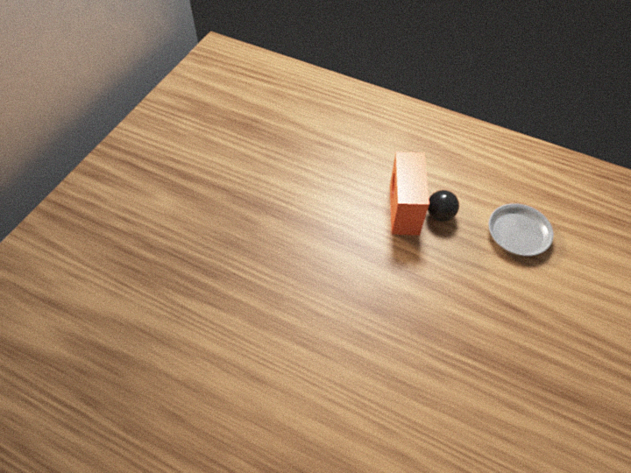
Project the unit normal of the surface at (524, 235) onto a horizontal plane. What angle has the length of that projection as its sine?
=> 0 degrees.
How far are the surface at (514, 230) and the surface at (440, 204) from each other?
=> 10.3 cm.
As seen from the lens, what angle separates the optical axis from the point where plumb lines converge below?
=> 34 degrees.
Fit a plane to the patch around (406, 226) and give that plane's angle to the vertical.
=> 0 degrees.
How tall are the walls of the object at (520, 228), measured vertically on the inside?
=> 1.0 cm.
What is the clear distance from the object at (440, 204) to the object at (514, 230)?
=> 3.9 cm.
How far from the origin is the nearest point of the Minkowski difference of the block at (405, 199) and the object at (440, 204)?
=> 0.7 cm.
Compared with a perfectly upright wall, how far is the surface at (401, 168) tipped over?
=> 89 degrees.
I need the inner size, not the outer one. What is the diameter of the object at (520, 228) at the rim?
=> 7.5 cm.
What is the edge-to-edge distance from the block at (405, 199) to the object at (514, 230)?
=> 8.3 cm.
